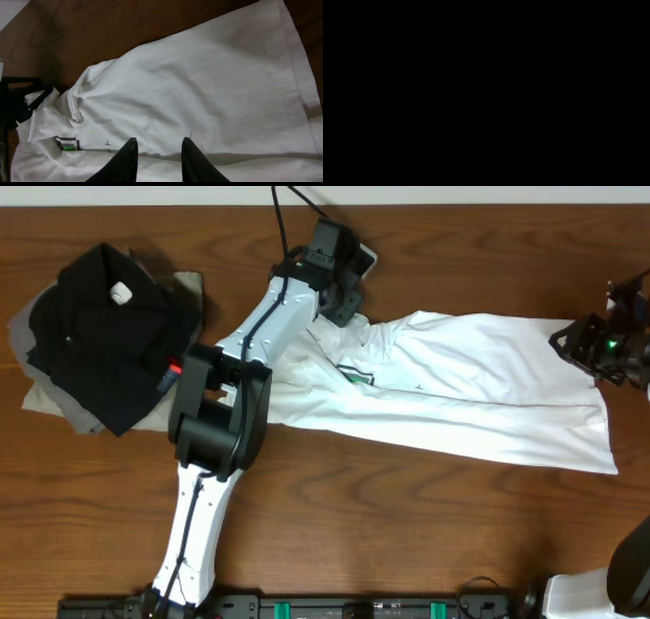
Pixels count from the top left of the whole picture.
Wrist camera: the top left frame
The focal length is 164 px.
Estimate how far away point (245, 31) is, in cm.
19.6
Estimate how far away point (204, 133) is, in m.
0.219
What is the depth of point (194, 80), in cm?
22.4
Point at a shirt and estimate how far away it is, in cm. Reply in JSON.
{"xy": [201, 91], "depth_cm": 22.0}
